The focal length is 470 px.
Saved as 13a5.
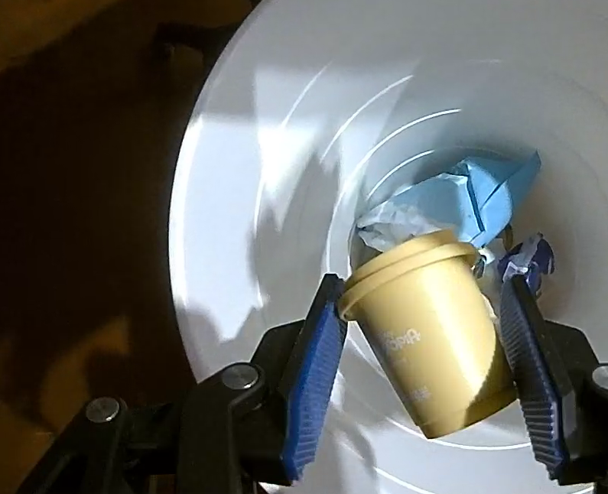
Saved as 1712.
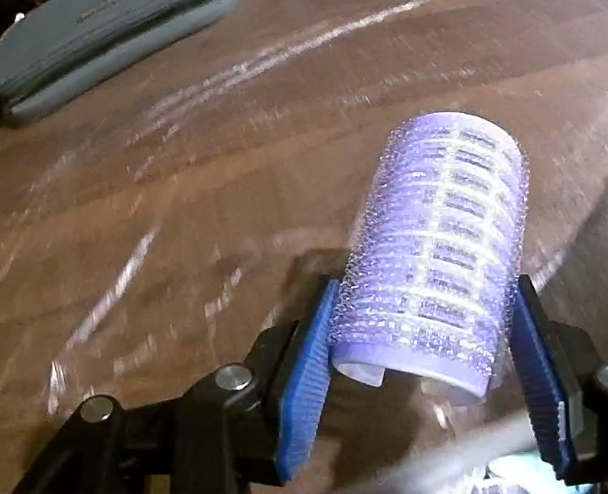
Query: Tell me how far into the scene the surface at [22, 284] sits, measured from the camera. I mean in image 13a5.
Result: 33.6 inches.
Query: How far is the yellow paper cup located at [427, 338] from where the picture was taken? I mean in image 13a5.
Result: 3.6 inches.
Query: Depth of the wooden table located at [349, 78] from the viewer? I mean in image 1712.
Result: 9.8 inches.
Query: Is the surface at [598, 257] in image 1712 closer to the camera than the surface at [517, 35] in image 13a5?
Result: Yes.
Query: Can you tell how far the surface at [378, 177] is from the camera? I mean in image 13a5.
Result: 12.2 inches.
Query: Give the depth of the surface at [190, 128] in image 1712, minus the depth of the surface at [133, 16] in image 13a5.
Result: -24.9 inches.
